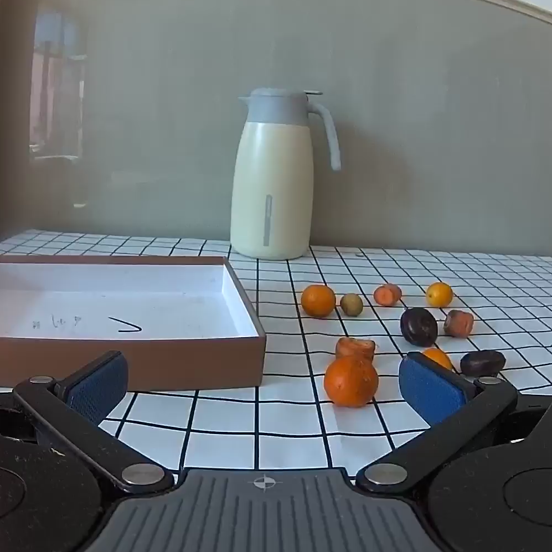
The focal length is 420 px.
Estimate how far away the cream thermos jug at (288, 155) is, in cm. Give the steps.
Actual size ≈ 26.8 cm
Edges: (280, 260), (293, 90)
Size in pixels = √((293 − 280)² + (260 − 90)²) = 170 px
Distance from the camera = focal length × actual size ÷ size in pixels = 420 × 26.8 ÷ 170 = 66.2 cm
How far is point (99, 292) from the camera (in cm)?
47.2
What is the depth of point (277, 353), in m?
0.381
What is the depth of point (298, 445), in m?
0.256
